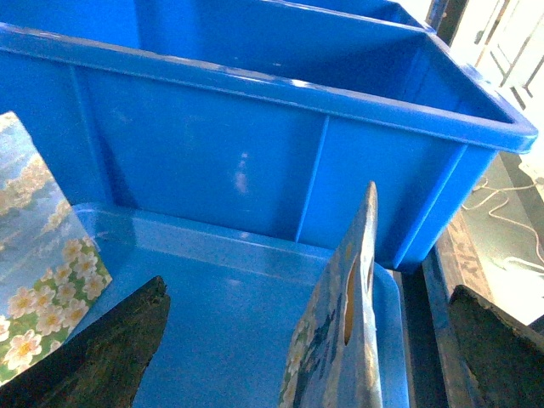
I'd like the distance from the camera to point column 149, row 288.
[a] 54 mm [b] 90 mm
b
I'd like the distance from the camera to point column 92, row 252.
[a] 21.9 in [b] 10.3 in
b
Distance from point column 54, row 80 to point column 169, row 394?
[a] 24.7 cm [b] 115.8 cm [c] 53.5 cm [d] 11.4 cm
a
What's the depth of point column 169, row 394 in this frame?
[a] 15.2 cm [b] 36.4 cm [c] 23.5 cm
c
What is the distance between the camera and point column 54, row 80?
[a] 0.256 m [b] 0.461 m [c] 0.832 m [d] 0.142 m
a
